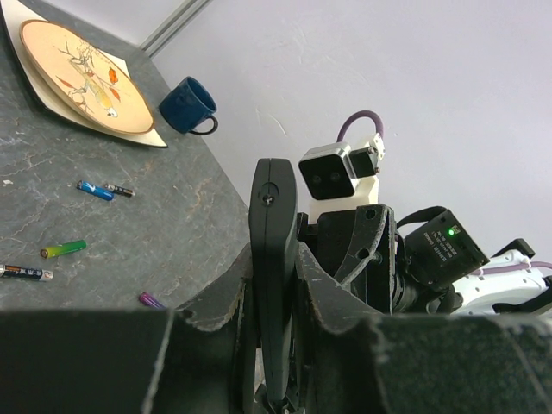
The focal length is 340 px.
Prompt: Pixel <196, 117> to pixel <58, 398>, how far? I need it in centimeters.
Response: Estimated: 71.3 centimeters.

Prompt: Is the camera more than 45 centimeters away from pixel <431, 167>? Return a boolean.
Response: true

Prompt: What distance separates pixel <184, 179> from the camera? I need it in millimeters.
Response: Around 619 millimeters.

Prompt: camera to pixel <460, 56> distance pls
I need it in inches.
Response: About 27.0 inches.

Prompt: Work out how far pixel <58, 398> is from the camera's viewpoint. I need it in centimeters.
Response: Approximately 2.9 centimeters.

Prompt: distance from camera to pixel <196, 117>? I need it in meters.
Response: Estimated at 0.695 meters.

